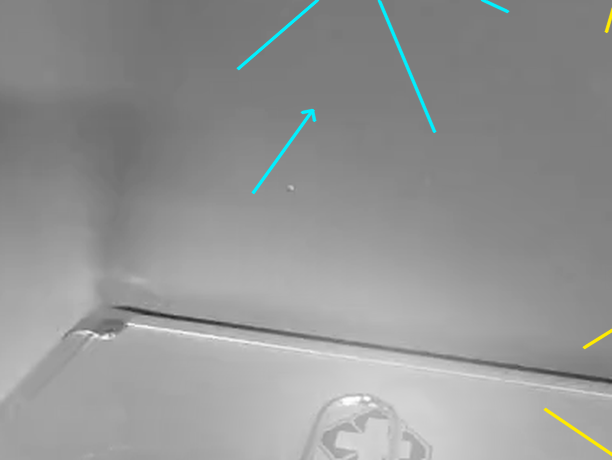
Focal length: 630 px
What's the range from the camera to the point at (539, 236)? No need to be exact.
Its depth is about 201 millimeters.

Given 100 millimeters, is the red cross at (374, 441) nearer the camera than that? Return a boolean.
False

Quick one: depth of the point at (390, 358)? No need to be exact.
It's about 223 millimeters away.

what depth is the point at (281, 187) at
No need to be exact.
About 219 millimeters from the camera.

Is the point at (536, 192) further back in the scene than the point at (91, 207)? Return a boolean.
False

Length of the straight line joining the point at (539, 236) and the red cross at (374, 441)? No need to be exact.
Somewhere around 85 millimeters.

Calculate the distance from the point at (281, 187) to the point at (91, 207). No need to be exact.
Looks like 75 millimeters.

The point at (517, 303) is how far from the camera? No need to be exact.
Approximately 213 millimeters.

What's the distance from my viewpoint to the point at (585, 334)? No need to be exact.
The camera is 212 millimeters from the point at (585, 334).

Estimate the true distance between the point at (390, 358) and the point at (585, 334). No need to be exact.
Looks like 70 millimeters.

